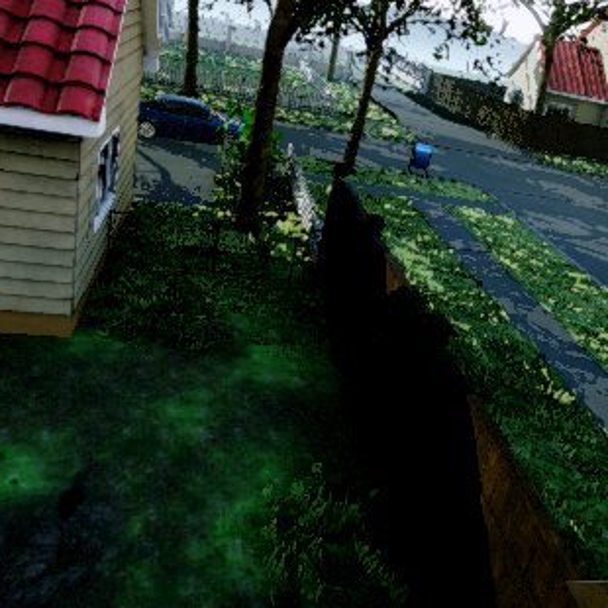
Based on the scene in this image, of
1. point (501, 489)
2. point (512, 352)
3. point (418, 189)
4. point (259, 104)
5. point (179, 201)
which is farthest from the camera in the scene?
point (418, 189)

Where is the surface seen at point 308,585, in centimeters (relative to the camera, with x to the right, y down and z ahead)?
(9, 253, 600)

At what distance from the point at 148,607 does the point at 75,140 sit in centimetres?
554

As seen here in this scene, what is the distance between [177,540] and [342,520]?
1.62 m

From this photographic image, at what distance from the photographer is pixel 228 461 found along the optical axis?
7538mm

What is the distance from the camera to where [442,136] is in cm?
3475

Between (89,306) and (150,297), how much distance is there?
983mm

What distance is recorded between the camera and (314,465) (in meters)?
7.51

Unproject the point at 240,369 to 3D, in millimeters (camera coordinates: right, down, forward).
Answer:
(-840, 893, 9273)

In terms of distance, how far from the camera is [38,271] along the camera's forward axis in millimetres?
9109

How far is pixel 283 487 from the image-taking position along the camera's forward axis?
7281 mm

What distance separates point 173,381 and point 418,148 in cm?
1705

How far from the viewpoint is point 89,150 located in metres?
8.96

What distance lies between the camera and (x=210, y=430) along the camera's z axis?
7999 mm

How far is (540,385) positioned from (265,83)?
801cm

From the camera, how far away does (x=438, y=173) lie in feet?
83.1

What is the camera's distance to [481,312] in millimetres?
12859

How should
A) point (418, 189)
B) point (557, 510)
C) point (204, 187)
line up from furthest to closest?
1. point (418, 189)
2. point (204, 187)
3. point (557, 510)

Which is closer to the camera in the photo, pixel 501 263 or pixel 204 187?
pixel 501 263

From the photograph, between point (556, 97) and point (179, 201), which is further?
point (556, 97)

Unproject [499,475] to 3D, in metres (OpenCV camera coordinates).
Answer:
(1.45, 1.24, 4.55)

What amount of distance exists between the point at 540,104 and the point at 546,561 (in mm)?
39260

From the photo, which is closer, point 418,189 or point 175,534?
point 175,534
